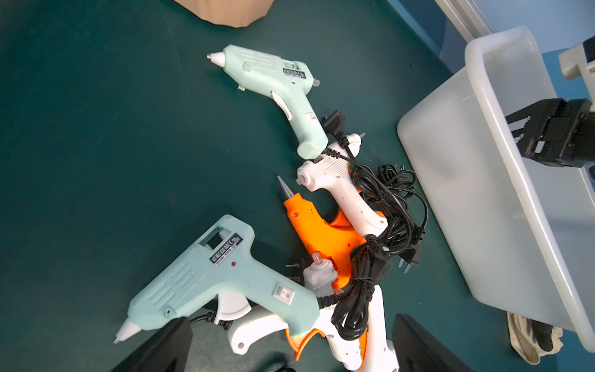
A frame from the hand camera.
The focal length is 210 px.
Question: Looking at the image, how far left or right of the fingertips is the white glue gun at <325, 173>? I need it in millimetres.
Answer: Estimate: 33 mm to the right.

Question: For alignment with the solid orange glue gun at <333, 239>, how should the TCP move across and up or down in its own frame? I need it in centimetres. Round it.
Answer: It's 4 cm to the right and 4 cm down in the gripper's frame.

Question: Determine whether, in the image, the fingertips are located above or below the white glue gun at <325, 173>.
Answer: The fingertips appear below the white glue gun at <325, 173> in the image.

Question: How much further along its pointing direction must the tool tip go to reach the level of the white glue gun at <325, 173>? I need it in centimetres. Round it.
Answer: Looks like 14 cm.

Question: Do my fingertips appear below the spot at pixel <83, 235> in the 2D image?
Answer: Yes.

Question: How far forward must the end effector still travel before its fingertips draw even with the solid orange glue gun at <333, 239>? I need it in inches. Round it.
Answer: Something like 4 in.

